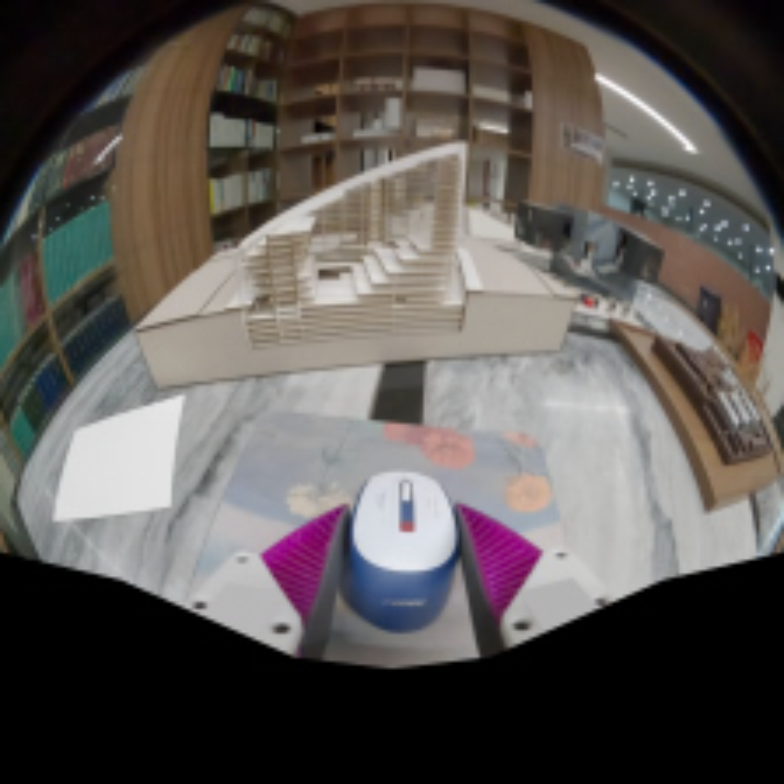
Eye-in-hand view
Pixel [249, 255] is 13.7 cm above the tabletop.
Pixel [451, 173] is 21.3 cm above the tabletop.
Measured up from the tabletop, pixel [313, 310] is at 7.1 cm.
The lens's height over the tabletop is 19.8 cm.
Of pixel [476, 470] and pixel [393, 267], pixel [393, 267] is higher.
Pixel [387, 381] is 0.0 cm above the tabletop.
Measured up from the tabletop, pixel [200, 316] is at 8.3 cm.
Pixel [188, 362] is 3.0 cm above the tabletop.
